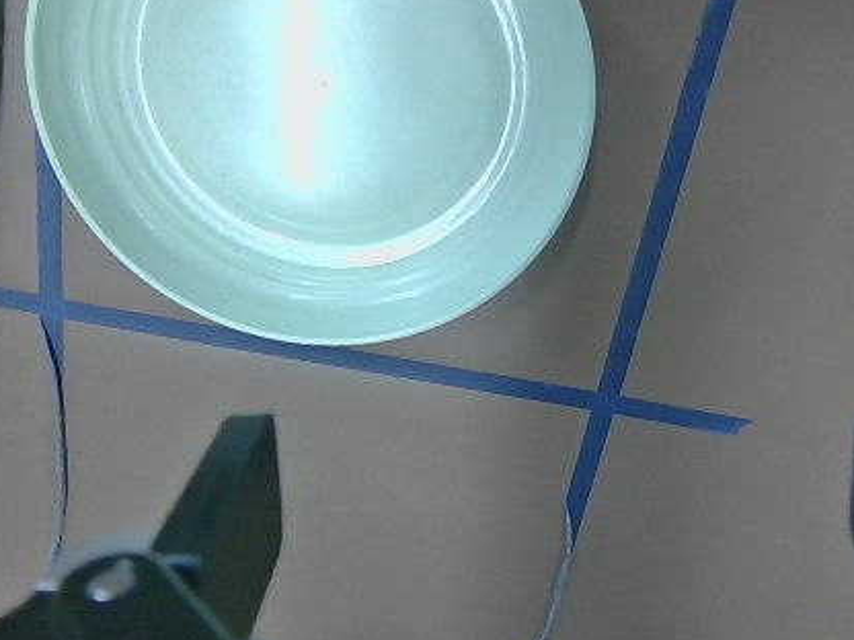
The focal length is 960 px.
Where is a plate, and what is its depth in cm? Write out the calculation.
Position in the image: (311, 52)
Endpoints: (27, 70), (592, 70)
Apparent span = 592 - 27 = 565 px
True span ≈ 19.5 cm
Distance from the camera = focal length * true span / apparent span = 960 * 19.5 / 565 = 33.1 cm
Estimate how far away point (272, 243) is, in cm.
37.8
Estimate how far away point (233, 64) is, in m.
0.350
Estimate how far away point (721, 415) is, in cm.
41.5
